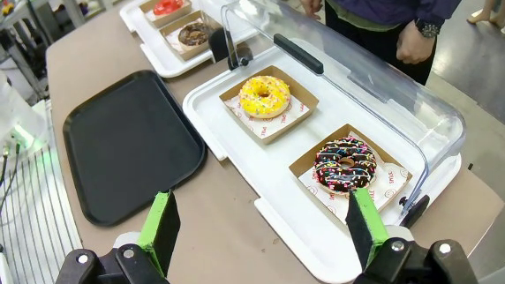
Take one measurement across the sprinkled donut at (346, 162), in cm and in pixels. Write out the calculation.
Real size ≈ 9.1 cm
Endpoints: (316, 173), (374, 156)
Apparent size = √((374 - 316)² + (173 - 156)²) = 60 px
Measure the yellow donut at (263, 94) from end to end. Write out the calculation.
Real size ≈ 9.1 cm
Endpoints: (239, 97), (290, 97)
Apparent size = 290 - 239 = 51 px
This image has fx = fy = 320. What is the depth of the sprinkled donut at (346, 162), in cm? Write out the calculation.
Distance from the camera = focal length × real size / apparent size = 320 × 9.1 / 60 = 48.5 cm
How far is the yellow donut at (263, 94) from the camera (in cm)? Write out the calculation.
Distance from the camera = focal length × real size / apparent size = 320 × 9.1 / 51 = 57.1 cm
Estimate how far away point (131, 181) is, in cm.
51.7
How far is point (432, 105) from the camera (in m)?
0.36
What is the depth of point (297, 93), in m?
0.60
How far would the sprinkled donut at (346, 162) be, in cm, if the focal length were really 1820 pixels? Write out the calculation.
Distance from the camera = focal length × real size / apparent size = 1820 × 9.1 / 60 = 276.0 cm
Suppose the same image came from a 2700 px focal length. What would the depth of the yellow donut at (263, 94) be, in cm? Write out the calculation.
Distance from the camera = focal length × real size / apparent size = 2700 × 9.1 / 51 = 481.8 cm
